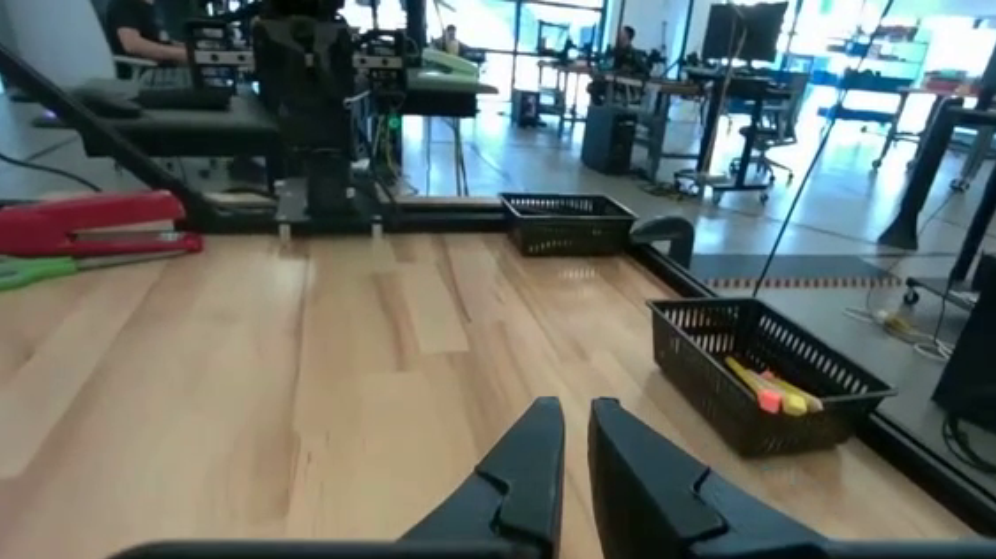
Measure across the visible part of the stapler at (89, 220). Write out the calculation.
Real size ≈ 5.8 cm
Endpoints: (89, 197), (91, 256)
Size in pixels = √((91 − 89)² + (256 − 197)²) = 59 px
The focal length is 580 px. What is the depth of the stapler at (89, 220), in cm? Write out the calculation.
Distance from the camera = focal length × real size ÷ size in pixels = 580 × 5.8 ÷ 59 = 57.0 cm
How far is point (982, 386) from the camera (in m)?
1.873
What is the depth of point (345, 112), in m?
0.630
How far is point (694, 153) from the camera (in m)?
4.749
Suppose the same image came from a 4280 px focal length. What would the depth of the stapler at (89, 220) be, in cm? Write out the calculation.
Distance from the camera = focal length × real size ÷ size in pixels = 4280 × 5.8 ÷ 59 = 420.7 cm
